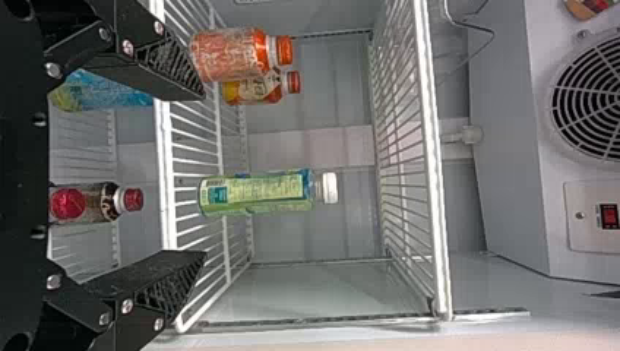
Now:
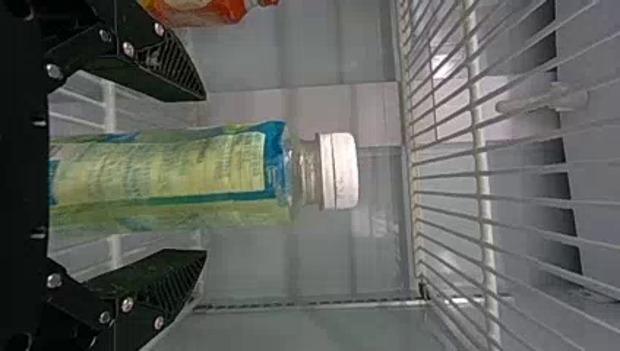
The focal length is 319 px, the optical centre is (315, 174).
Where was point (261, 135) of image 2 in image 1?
[300, 175]
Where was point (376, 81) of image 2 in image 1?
[359, 124]
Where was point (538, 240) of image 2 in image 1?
[462, 222]
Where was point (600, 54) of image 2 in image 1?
[485, 113]
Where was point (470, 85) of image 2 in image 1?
[395, 143]
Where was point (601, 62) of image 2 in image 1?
[486, 117]
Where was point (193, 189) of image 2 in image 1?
[277, 196]
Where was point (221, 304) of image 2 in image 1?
[266, 262]
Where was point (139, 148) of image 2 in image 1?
[254, 181]
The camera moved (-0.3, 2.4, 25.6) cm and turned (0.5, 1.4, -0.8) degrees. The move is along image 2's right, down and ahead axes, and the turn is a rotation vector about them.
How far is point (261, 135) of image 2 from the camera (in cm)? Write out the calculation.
Same point in image 1: (300, 175)
Lens distortion: small
With the camera's turn undone = (300, 175) rotated by (-0.5, -1.4, 0.8) degrees = (292, 178)
Shift in y = 178 - 135 = 43 px
Pixels from centre = 178 - 174 = 4 px
Depth = (focal length * move down - pixels from centre * move ahead) / shift = (319 * 2.4 - 4 * 25.6) / 43 = (765.6 - 102.4) / 43 = 663.2 / 43 = 15.4 cm
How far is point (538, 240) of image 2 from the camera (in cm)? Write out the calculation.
Same point in image 1: (462, 222)
Lens distortion: small
With the camera's turn undone = (462, 222) rotated by (-0.5, -1.4, 0.8) degrees = (452, 226)
Shift in x = 452 - 538 = -86 px
Pixels from centre = 452 - 315 = 137 px
Depth = (focal length * move right - pixels from centre * move ahead) / shift = (319 * (-0.3) - 137 * 25.6) / (-86) = (-95.7 - 3507.2) / (-86) = -3602.9 / (-86) = 41.9 cm
